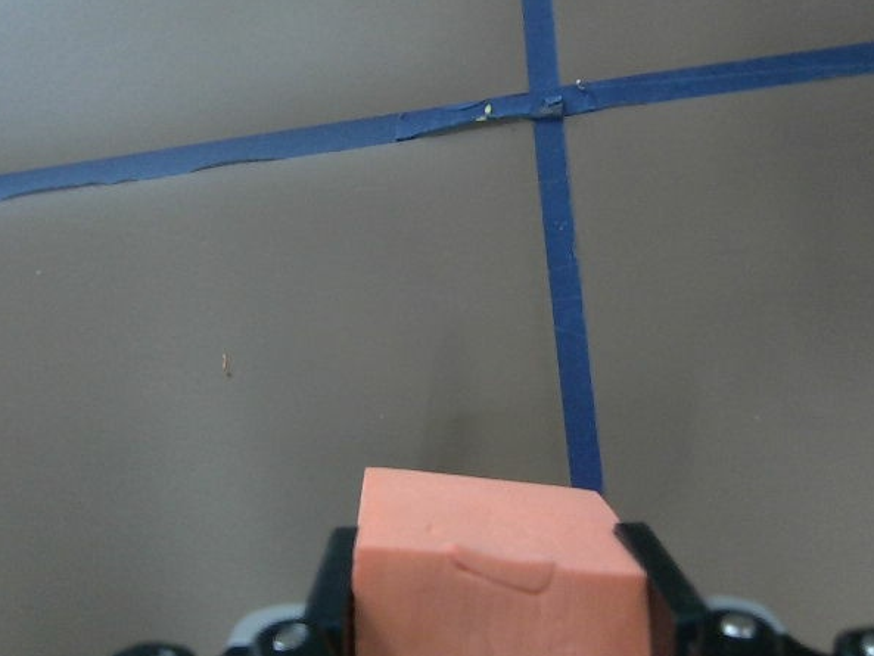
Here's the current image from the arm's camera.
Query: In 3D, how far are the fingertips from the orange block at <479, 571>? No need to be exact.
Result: The fingertips are 3cm from the orange block at <479, 571>.
